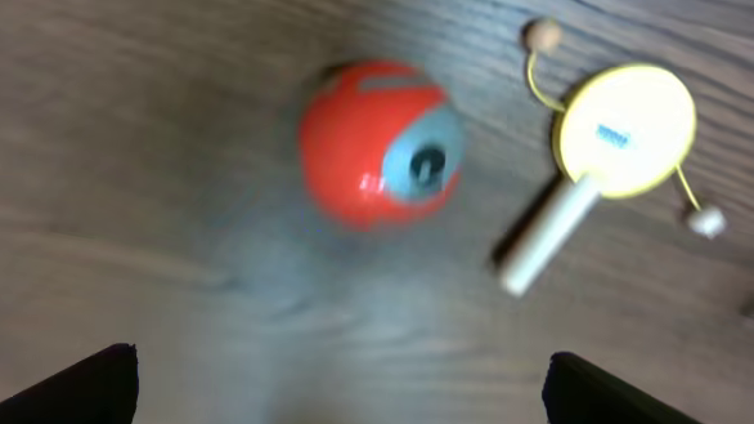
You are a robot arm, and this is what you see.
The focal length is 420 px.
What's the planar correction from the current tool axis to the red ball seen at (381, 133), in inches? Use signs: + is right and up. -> 0.5, 1.6
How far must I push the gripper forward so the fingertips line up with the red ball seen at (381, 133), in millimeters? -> 50
